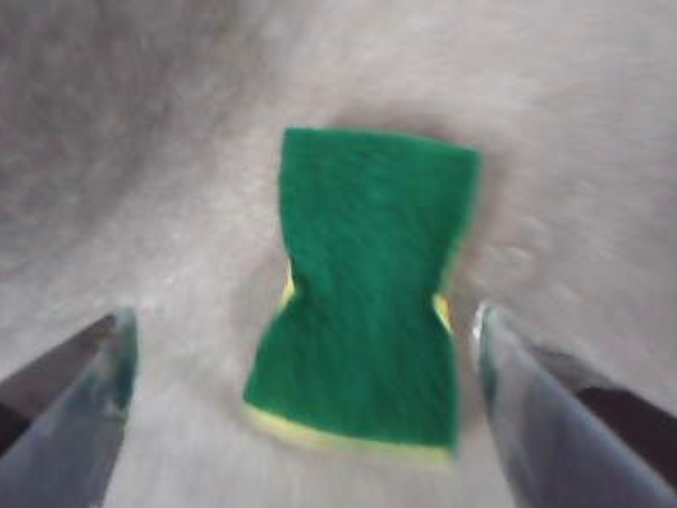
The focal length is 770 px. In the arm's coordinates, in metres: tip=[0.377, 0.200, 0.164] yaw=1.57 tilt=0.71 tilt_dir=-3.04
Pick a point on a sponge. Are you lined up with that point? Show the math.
Sponge: pixel (352, 369)
Going straight down, the gripper lands at: (337, 382)
Error right in the image ≈ 0.004 m
Error up in the image ≈ 0.004 m
Image right, in the arm's axes = (cos(yaw), sin(yaw)) = (cos(1.57), sin(1.57)) = (0.001, 1.000)
Image up, in the arm's axes = (-sin(yaw), cos(yaw)) = (-1.000, 0.001)
Move = error right · image right + error up · image up = 0.004 · (0.001, 1.000) + 0.004 · (-1.000, 0.001) = (-0.004, 0.004) m
New position = tip + move = (0.377, 0.200) + (-0.004, 0.004) = (0.373, 0.204) m
Length of the move = √((-0.004)² + 0.004²) = 0.006 m
Lined up (within 0.02 m)? 0.006 < 0.02, so yes
